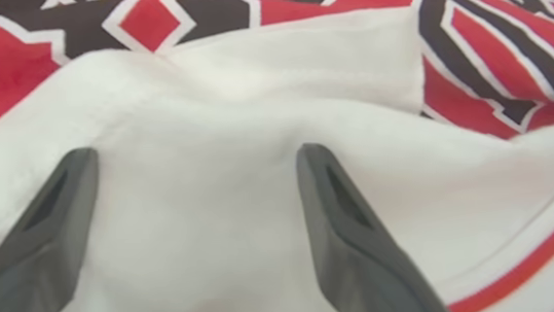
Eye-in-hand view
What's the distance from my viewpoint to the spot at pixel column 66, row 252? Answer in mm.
85 millimetres
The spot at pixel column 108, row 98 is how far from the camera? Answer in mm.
109 millimetres
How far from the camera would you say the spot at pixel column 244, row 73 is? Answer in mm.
120 millimetres
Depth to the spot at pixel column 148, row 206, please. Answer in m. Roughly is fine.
0.11 metres
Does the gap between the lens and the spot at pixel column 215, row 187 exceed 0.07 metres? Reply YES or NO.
YES
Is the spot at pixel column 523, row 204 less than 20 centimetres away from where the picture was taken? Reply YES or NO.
YES
